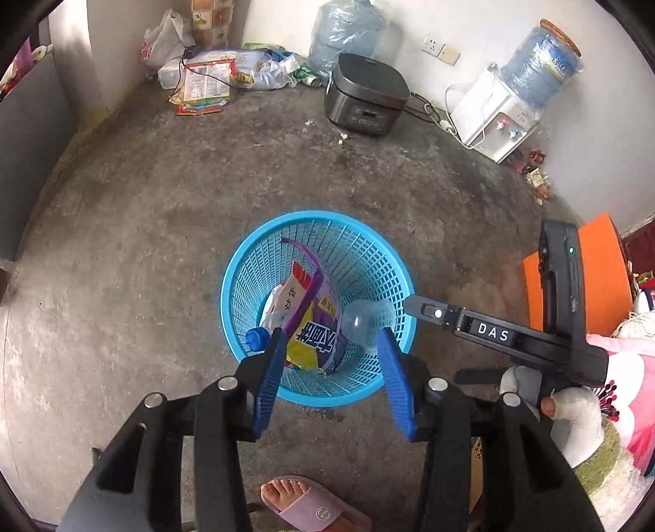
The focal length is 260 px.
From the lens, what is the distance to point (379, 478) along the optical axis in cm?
40.5

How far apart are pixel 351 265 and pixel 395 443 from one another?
404 mm

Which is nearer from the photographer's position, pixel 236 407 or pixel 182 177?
pixel 236 407

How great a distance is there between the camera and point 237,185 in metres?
0.573

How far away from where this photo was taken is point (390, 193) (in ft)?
2.267

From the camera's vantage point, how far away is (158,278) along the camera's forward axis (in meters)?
0.449

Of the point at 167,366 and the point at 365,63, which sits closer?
the point at 167,366

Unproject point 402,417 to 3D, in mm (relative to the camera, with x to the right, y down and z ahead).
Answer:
(24, 49, 70)

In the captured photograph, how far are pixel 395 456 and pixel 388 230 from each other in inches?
21.60

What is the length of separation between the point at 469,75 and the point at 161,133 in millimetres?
1300

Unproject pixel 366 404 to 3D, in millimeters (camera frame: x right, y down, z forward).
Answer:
(80, 285, 468)

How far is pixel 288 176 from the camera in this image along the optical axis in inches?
24.42

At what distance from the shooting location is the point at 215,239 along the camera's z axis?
0.512 meters

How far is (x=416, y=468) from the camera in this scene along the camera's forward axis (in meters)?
0.430

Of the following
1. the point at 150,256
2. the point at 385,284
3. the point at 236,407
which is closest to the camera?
the point at 236,407

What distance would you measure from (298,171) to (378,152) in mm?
283

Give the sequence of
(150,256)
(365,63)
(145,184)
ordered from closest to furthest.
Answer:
1. (150,256)
2. (145,184)
3. (365,63)

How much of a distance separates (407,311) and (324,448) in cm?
38.9

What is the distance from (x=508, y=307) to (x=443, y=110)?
998 mm

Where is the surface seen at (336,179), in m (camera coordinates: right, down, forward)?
(0.024, -0.232, 0.658)

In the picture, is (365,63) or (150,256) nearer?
(150,256)

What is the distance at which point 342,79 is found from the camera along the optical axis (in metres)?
0.578

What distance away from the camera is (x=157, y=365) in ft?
1.276
